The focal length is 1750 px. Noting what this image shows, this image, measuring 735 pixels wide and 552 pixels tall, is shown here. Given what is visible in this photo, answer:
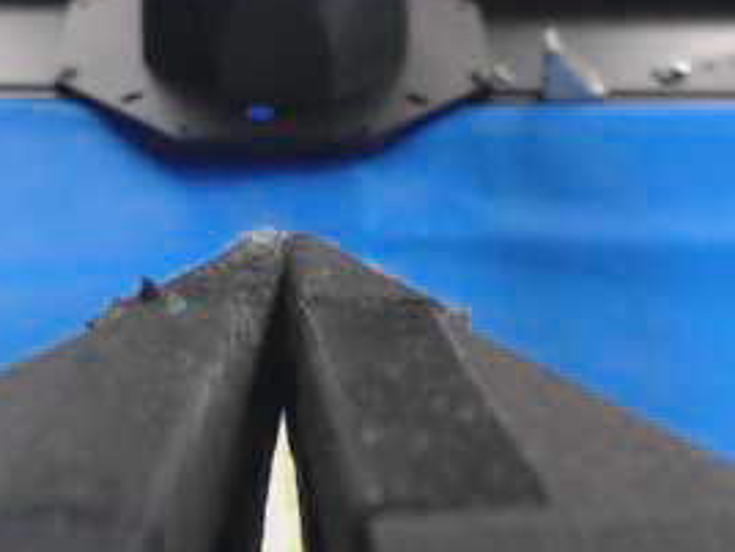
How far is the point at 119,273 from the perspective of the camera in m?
0.661

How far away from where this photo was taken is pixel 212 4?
0.726 meters

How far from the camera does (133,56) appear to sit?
2.585 ft

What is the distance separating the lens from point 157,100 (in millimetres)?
752

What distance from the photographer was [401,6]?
2.501 ft

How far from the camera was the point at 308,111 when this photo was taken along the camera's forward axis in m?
0.746

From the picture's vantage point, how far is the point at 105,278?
0.656 metres
